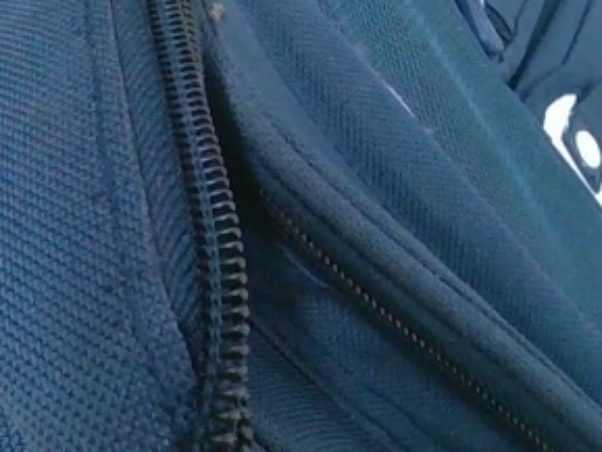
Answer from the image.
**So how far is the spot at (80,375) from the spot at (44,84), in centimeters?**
3.7 centimeters

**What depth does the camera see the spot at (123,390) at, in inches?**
2.9 inches

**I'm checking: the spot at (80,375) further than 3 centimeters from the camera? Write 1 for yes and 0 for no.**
1

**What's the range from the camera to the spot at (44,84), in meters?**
0.093 meters

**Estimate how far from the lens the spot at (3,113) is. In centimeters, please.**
9.3 centimeters

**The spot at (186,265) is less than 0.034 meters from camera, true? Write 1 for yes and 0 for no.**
0

